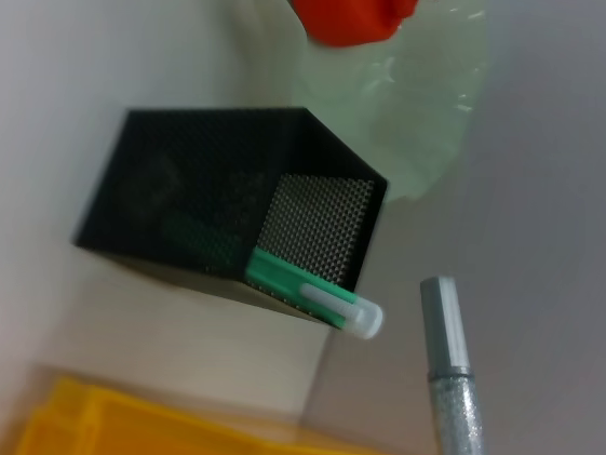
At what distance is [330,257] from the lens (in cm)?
29.8

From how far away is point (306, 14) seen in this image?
0.39 metres

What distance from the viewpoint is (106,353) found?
0.32 meters

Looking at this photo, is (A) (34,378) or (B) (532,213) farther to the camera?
(B) (532,213)

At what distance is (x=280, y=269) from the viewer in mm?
286

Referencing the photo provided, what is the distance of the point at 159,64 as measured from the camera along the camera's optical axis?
32.7 cm

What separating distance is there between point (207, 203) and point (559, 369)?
233 mm

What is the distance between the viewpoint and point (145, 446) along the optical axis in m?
0.34

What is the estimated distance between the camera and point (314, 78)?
1.360 ft

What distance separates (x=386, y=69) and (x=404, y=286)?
154 millimetres

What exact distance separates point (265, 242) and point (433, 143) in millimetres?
185

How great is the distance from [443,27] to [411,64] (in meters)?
0.03

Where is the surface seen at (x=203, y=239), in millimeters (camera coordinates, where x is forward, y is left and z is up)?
(251, 38, -5)

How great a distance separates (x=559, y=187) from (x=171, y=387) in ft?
0.86

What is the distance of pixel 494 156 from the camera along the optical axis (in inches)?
17.57

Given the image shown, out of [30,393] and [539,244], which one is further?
[539,244]

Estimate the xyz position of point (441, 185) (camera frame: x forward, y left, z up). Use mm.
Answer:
(461, -98, 30)

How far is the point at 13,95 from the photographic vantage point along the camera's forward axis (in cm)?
27.3

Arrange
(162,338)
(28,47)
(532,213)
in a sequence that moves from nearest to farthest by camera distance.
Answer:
(28,47)
(162,338)
(532,213)

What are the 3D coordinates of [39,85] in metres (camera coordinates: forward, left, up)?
(0.281, 0.112, 0.060)

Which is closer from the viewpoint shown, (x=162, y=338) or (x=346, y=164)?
(x=346, y=164)

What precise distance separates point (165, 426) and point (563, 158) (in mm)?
301

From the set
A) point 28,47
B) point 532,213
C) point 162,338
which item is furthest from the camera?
point 532,213
